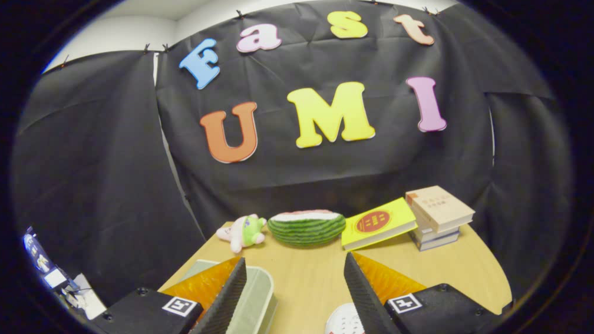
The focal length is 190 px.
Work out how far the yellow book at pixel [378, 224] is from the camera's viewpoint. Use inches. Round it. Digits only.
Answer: 24
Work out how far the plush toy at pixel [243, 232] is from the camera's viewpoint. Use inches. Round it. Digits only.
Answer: 28
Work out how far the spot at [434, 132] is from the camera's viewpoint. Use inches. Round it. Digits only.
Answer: 30
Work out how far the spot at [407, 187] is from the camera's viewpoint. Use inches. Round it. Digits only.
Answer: 33
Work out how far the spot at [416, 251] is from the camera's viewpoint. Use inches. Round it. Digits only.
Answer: 20
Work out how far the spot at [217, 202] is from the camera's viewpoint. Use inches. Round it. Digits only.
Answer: 42
